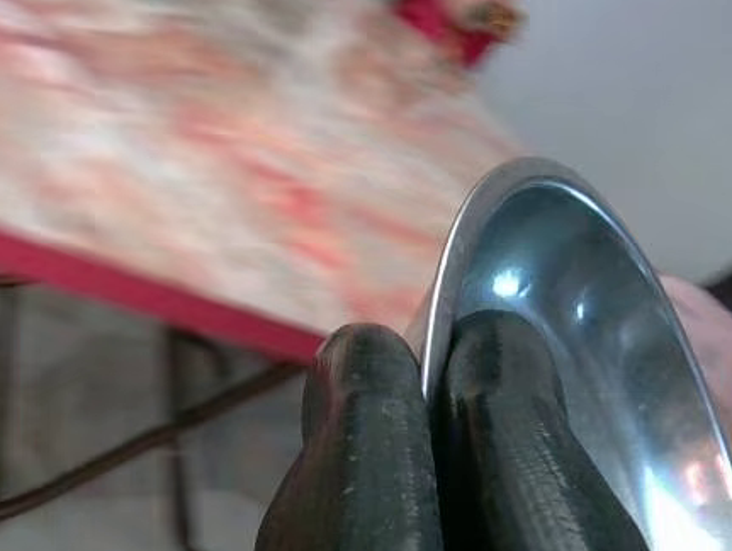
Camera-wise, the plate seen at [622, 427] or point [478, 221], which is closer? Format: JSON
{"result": "point [478, 221]"}
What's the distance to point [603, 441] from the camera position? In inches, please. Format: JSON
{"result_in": 8}
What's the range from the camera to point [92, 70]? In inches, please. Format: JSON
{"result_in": 14}
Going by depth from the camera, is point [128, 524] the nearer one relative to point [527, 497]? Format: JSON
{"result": false}
